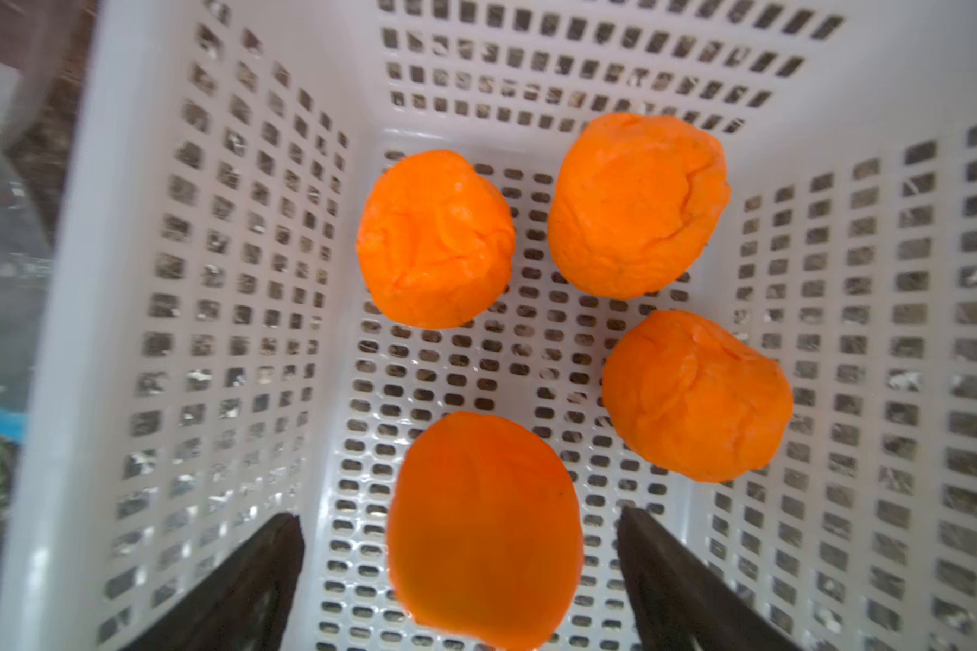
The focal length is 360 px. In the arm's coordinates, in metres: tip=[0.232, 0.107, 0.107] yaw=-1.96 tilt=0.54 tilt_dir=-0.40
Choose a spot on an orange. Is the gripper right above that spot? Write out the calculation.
Orange: pixel (643, 191)
Spot straight below the gripper: (460, 444)
Offset right in the image ≈ 0.062 m
Offset up in the image ≈ 0.096 m
Image right, in the arm's axes = (cos(yaw), sin(yaw)) = (cos(-1.96), sin(-1.96)) = (-0.379, -0.925)
Image up, in the arm's axes = (-sin(yaw), cos(yaw)) = (0.925, -0.379)
Move = offset right × image right + offset up × image up = 0.062 × (-0.379, -0.925) + 0.096 × (0.925, -0.379) = (0.065, -0.094) m
New position = tip + move = (0.232, 0.107) + (0.065, -0.094) = (0.297, 0.013) m
Length of the move = √(0.065² + (-0.094)²) = 0.114 m
Lined up (within 0.02 m)? 0.114 ≥ 0.02, so no
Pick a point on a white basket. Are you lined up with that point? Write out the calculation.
White basket: pixel (835, 93)
Spot straight below the gripper: (460, 444)
Offset right in the image ≈ 0.142 m
Offset up in the image ≈ 0.137 m
Image right, in the arm's axes = (cos(yaw), sin(yaw)) = (cos(-1.96), sin(-1.96)) = (-0.379, -0.925)
Image up, in the arm's axes = (-sin(yaw), cos(yaw)) = (0.925, -0.379)
Move = offset right × image right + offset up × image up = 0.142 × (-0.379, -0.925) + 0.137 × (0.925, -0.379) = (0.073, -0.183) m
New position = tip + move = (0.232, 0.107) + (0.073, -0.183) = (0.305, -0.076) m
Length of the move = √(0.073² + (-0.183)²) = 0.197 m
Lined up (within 0.02 m)? 0.197 ≥ 0.02, so no
